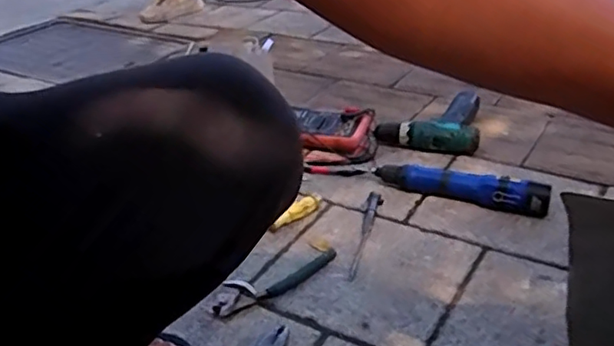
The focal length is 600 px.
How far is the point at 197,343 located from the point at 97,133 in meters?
0.409

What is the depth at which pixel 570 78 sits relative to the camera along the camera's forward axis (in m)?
0.315

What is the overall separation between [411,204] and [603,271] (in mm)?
539

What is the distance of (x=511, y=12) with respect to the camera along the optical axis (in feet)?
0.962

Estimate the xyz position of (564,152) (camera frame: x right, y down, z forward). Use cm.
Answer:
(45.9, -3.6, 107.0)

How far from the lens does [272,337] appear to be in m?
0.710

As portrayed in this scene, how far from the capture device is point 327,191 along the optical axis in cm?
100.2

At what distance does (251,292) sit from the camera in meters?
0.780

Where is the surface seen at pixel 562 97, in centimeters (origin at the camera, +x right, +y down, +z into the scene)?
(14.1, -4.2, 33.2)

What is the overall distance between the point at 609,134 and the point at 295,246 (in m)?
0.639

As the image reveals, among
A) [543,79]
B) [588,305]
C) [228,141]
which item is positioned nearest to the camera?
[543,79]

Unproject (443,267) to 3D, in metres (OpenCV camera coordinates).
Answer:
(0.185, 0.128, 0.816)

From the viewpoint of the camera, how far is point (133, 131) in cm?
37.7

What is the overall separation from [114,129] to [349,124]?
0.749 metres

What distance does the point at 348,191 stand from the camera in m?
0.995

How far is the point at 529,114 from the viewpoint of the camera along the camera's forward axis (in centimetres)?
120.1

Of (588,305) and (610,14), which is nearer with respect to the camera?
(610,14)

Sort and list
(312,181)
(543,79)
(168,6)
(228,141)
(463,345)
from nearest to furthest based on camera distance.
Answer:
1. (543,79)
2. (228,141)
3. (463,345)
4. (312,181)
5. (168,6)

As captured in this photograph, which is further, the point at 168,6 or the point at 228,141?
the point at 168,6

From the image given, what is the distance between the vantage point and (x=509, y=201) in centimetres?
90.5

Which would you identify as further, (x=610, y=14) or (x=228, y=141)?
(x=228, y=141)

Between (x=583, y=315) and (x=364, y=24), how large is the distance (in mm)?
298

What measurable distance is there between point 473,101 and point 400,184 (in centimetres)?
31.0
